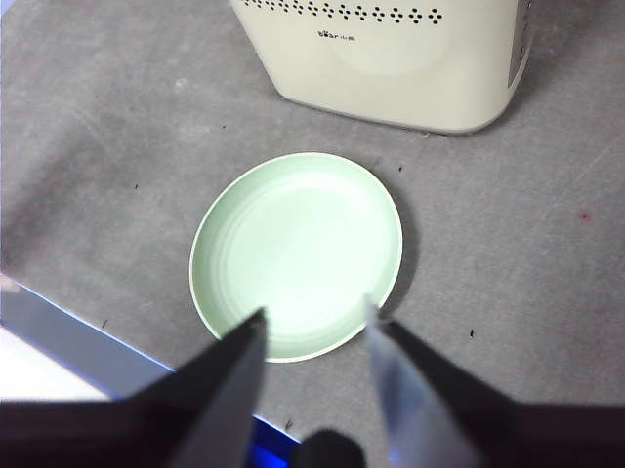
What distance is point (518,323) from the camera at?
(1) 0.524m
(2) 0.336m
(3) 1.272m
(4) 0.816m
(2)
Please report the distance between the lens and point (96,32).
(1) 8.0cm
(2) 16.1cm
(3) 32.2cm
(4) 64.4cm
(4)
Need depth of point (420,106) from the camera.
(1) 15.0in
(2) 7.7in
(1)
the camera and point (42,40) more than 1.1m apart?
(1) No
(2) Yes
(1)
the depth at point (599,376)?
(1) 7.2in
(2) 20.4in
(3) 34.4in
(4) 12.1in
(4)
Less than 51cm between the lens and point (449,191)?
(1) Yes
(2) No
(1)
